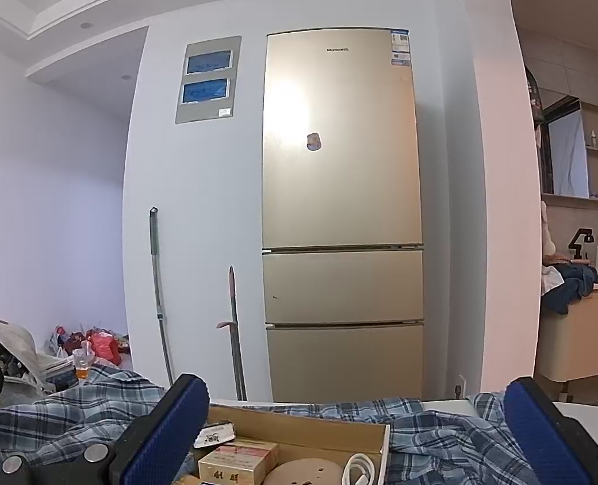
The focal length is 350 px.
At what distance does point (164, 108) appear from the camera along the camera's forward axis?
178.0cm

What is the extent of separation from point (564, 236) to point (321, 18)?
69.86 inches

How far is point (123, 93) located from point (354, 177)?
2.77m

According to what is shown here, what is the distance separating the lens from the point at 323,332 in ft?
3.70

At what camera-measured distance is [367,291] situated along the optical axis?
111.4 centimetres

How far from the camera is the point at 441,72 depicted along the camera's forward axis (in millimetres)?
1578

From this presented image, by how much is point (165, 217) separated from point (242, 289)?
0.56 m

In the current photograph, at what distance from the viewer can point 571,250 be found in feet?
4.71

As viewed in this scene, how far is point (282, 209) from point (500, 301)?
84.5 centimetres

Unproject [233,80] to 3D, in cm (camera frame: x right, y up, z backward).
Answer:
(-37.0, 86.7, -173.0)

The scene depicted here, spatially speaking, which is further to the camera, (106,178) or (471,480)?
(106,178)

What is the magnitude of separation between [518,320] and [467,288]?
27.4 centimetres

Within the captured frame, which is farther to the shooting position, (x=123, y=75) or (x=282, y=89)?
(x=123, y=75)

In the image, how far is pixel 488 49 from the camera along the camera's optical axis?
1140 mm

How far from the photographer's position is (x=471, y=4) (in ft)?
3.75

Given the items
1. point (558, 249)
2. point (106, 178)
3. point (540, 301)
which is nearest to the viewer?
point (540, 301)

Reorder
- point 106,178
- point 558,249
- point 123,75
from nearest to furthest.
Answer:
point 558,249 → point 123,75 → point 106,178

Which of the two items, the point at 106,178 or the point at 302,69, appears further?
the point at 106,178

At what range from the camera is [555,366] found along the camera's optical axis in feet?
3.62

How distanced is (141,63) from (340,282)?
1800 mm

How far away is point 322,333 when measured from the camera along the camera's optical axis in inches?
44.45

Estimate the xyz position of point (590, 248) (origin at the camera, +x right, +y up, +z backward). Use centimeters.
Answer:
(147.4, 0.5, -135.4)

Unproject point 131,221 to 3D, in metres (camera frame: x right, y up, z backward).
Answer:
(-0.926, 0.129, -1.792)
